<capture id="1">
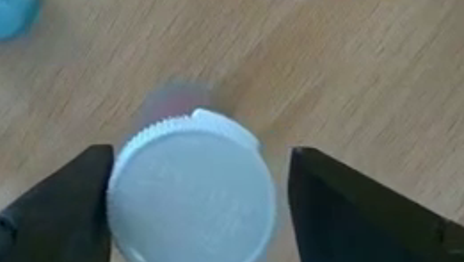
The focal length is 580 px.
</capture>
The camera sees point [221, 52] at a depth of 14 cm.
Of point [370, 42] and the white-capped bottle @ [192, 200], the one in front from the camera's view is the white-capped bottle @ [192, 200].
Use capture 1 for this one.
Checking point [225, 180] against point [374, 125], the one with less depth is point [225, 180].
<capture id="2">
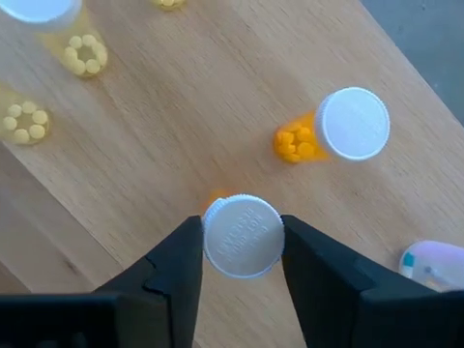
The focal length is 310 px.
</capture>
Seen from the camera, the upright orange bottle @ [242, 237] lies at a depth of 10 cm.
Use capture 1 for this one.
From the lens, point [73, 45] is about 14 cm away.
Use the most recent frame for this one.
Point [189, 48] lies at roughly 16 cm from the camera.
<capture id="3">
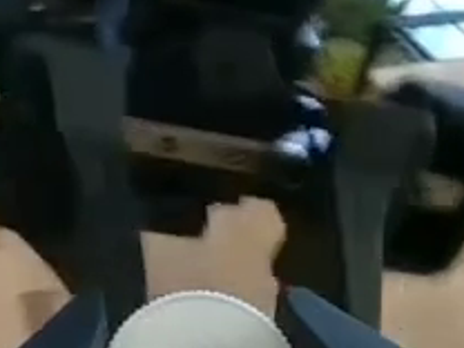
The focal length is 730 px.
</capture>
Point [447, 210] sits 22 cm from the camera.
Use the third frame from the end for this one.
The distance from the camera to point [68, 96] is 14 cm.
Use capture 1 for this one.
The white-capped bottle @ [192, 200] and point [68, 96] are 7 cm apart.
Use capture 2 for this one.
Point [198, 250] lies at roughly 9 cm from the camera.
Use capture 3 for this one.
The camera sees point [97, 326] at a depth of 9 cm.
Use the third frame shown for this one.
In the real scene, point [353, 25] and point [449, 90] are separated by 35 cm, point to point.
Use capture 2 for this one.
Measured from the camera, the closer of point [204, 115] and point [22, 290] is point [204, 115].
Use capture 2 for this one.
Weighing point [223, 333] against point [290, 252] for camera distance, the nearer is point [290, 252].
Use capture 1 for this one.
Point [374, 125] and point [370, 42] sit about 2 cm from each other.
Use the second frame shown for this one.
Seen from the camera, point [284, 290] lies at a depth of 17 cm.
